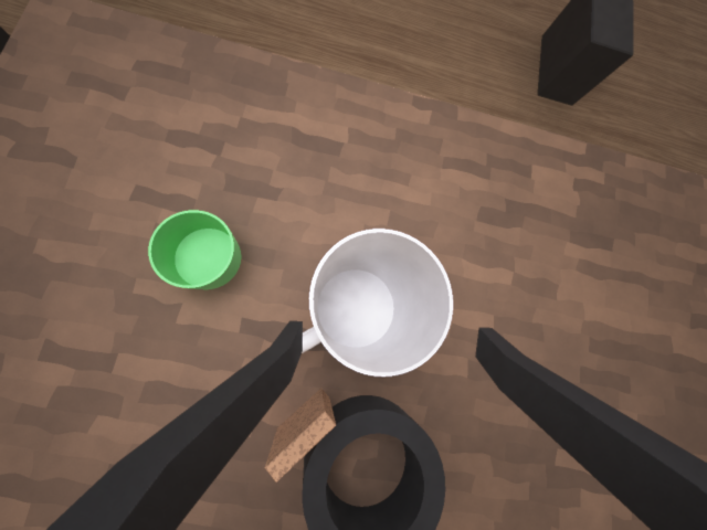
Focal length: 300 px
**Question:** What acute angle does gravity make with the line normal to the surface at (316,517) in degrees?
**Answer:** 0°

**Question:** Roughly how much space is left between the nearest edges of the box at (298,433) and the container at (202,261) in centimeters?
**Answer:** 13 cm

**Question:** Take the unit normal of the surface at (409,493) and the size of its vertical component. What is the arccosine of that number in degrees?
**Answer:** 90°

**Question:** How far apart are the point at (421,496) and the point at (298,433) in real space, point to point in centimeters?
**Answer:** 11 cm

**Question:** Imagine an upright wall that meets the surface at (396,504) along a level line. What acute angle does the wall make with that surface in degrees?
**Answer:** 0°

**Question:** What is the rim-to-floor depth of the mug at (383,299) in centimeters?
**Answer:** 11 cm

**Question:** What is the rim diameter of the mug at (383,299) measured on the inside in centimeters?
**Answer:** 9 cm

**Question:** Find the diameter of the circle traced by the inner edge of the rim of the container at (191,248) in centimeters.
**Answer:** 6 cm

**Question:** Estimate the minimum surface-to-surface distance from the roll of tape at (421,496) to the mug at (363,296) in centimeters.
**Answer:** 4 cm

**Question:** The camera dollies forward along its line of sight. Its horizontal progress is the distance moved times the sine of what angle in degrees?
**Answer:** 13°

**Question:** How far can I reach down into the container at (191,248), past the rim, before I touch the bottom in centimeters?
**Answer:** 4 cm

